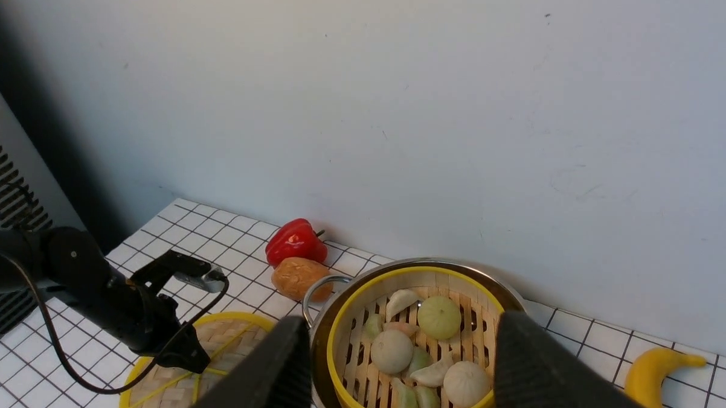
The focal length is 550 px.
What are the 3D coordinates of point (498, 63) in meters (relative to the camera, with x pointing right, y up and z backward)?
(0.141, 0.146, -0.567)

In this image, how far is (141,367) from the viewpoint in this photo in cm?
75.0

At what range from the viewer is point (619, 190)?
58.5cm

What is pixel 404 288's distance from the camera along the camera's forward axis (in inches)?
28.55

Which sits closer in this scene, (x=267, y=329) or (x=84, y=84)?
(x=267, y=329)

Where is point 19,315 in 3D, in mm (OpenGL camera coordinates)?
(-634, -206, -1035)

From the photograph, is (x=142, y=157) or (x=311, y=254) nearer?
(x=311, y=254)

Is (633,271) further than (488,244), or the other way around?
(488,244)

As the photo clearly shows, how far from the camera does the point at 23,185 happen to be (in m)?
1.009

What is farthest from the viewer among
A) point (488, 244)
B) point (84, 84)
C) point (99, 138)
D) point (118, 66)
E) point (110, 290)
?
point (99, 138)

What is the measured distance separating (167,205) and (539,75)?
83.7cm

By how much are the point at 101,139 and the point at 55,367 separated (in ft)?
1.583

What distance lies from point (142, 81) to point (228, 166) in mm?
192

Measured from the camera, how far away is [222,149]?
3.012 feet

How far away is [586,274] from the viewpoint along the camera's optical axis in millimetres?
677

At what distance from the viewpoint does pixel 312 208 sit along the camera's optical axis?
887mm

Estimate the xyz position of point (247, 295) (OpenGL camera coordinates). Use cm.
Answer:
(-17.8, -14.2, -85.1)

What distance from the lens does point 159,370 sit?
730 mm

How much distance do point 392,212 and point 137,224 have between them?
0.726 metres

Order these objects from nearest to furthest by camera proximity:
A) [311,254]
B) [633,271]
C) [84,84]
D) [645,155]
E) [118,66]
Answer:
[645,155] < [633,271] < [311,254] < [118,66] < [84,84]

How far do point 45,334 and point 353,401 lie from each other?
1.797ft

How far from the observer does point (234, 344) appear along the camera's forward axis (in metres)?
0.752

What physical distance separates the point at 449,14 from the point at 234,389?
53.6 centimetres
